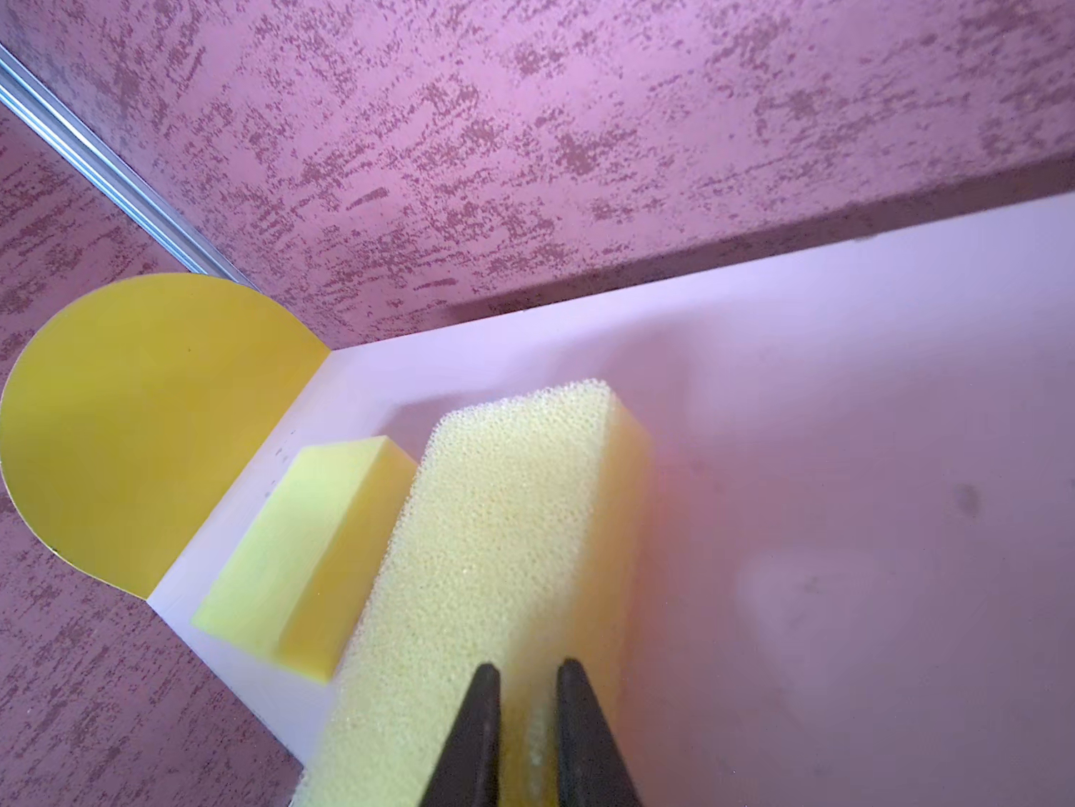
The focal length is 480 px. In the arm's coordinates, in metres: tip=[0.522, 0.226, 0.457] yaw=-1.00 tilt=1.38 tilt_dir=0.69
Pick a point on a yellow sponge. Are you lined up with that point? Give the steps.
Yellow sponge: pixel (503, 582)
Going straight down, the gripper lands at: (529, 702)
Offset right in the image ≈ -0.005 m
Offset up in the image ≈ 0.026 m
Image right, in the arm's axes = (cos(yaw), sin(yaw)) = (cos(-1.00), sin(-1.00)) = (0.540, -0.841)
Image up, in the arm's axes = (-sin(yaw), cos(yaw)) = (0.841, 0.540)
Move = offset right * image right + offset up * image up = -0.005 * (0.540, -0.841) + 0.026 * (0.841, 0.540) = (0.019, 0.018) m
New position = tip + move = (0.522, 0.226) + (0.019, 0.018) = (0.541, 0.244) m
Distance to move = sqrt(0.019^2 + 0.018^2) = 0.026 m
Lined up (within 0.02 m)? 0.026 >= 0.02, so no
